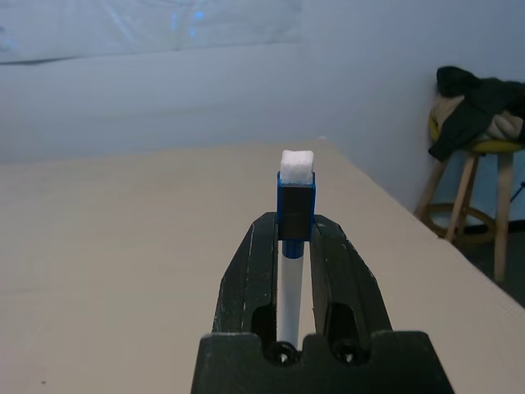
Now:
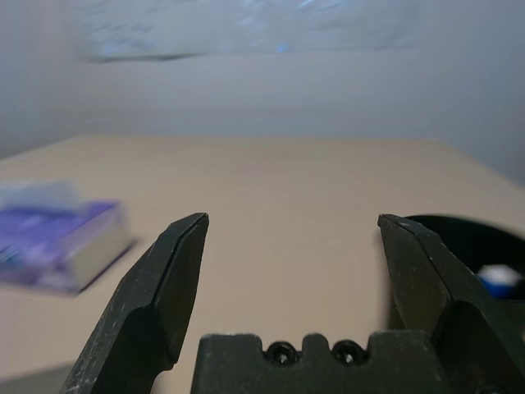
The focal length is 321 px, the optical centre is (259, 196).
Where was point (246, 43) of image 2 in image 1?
[126, 44]
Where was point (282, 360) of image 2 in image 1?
on the gripper
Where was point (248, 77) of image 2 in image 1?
[135, 81]
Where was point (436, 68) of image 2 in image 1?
[321, 63]
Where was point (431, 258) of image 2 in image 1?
on the gripper
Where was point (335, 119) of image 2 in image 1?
[233, 118]
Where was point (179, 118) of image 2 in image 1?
[62, 131]
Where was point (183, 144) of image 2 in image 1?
[63, 170]
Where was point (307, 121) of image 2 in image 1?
[205, 123]
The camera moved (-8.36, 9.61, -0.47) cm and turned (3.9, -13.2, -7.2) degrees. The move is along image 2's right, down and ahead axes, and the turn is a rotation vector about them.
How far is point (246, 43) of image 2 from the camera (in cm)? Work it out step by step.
Match in image 1: (126, 44)
Lens distortion: small
Without the rotation = (126, 44) rotated by (-3.9, 13.2, 7.2) degrees = (225, 68)
Parallax in y = 68 − 43 = 25 px
Pixels from centre = 68 − 196 = -128 px
Depth = (focal length × move down − pixels from centre × move ahead) ÷ parallax = (321 × 9.61 − (-128) × (-0.47)) ÷ 25 = (3084.81 − 60.16) ÷ 25 = 3024.65 ÷ 25 = 121.0 cm
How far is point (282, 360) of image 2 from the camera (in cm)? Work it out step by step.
Match in image 1: it moves with the camera, so can't triangulate
Estimated depth ≈ 6.0 cm
